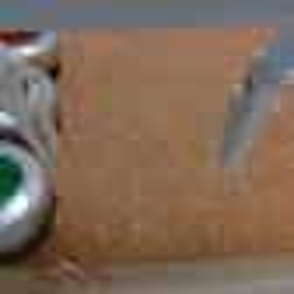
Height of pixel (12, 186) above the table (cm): 3.6
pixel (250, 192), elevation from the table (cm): 0.0
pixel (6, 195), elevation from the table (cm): 3.6
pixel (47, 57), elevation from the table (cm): 3.3
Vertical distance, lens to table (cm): 21.8
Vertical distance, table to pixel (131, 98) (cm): 0.0
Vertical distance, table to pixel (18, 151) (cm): 3.8
